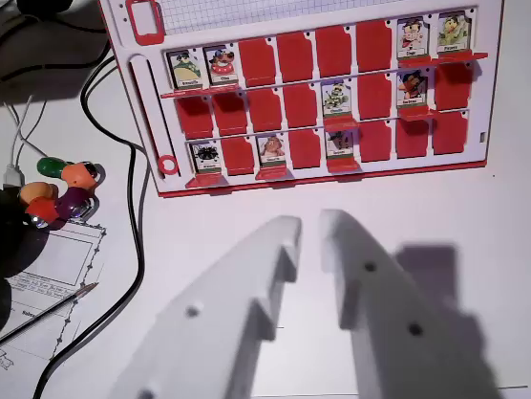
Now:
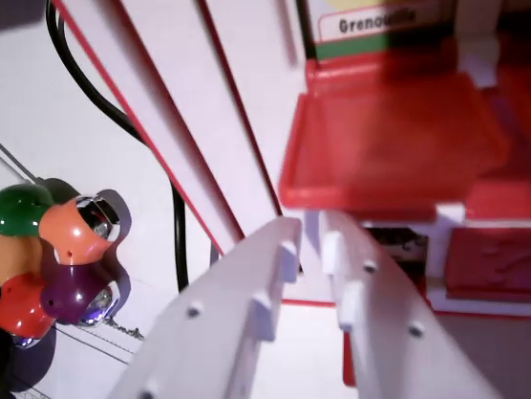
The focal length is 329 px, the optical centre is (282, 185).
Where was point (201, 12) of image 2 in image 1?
[150, 78]
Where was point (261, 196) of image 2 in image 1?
[163, 132]
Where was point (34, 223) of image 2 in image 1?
[60, 170]
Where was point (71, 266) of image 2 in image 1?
[74, 187]
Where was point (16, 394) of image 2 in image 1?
[9, 279]
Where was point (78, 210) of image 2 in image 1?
[84, 164]
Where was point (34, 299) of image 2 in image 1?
[49, 204]
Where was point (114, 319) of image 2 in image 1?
[86, 222]
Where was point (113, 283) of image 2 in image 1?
[91, 199]
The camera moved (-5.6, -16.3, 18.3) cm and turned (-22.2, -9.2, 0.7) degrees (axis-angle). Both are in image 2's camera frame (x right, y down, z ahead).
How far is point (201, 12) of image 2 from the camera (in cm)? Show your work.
In image 1: (150, 78)
Lens distortion: small
With the camera's turn undone = (150, 78) rotated by (22.2, 9.2, -0.7) degrees = (183, -79)
Disparity in y = -79 - 12 = -91 px
Pixels from centre = -79 - 185 = -264 px
Depth = (focal length · move down - pixels from centre · move ahead) / disparity = (329 · (-16.3) - (-264) · 18.3) / (-91) = (-5362.7 - (-4831.2)) / (-91) = -531.5 / (-91) = 5.8 cm
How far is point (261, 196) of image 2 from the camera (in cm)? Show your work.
In image 1: (163, 132)
Lens distortion: small
With the camera's turn undone = (163, 132) rotated by (22.2, 9.2, -0.7) degrees = (206, -8)
Disparity in y = -8 - 196 = -204 px
Pixels from centre = -8 - 185 = -193 px
Depth = (focal length · move down - pixels from centre · move ahead) / disparity = (329 · (-16.3) - (-193) · 18.3) / (-204) = (-5362.7 - (-3531.9)) / (-204) = -1830.8 / (-204) = 9.0 cm
